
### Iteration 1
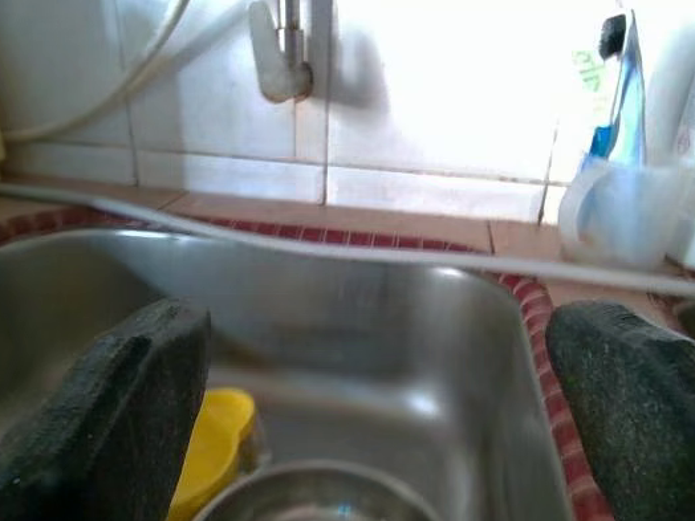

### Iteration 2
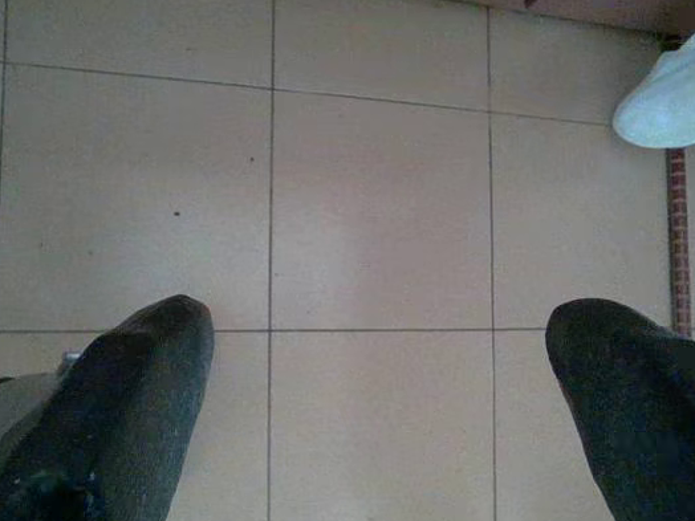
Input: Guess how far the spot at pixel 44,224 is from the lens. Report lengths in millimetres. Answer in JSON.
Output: {"answer_mm": 612}
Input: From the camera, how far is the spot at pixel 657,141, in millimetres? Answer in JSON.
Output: {"answer_mm": 797}
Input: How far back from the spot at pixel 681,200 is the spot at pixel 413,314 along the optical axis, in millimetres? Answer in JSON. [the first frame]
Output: {"answer_mm": 64}
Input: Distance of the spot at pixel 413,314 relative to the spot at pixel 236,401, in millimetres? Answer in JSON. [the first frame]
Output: {"answer_mm": 147}
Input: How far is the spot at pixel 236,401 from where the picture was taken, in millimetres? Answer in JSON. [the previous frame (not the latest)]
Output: {"answer_mm": 387}
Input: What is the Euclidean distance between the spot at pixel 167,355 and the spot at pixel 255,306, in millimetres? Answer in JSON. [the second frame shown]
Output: {"answer_mm": 603}
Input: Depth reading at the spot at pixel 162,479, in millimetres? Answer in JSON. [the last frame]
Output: {"answer_mm": 75}
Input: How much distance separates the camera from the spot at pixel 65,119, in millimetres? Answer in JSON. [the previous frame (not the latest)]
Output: {"answer_mm": 488}
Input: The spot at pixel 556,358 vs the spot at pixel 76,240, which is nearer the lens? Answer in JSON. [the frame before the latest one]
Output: {"answer": "spot at pixel 556,358"}
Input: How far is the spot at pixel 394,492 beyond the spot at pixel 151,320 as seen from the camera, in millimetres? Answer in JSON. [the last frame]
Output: {"answer_mm": 612}
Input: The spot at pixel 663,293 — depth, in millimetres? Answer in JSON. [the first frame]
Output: {"answer_mm": 348}
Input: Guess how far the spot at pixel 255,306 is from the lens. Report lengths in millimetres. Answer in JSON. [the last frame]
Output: {"answer_mm": 671}
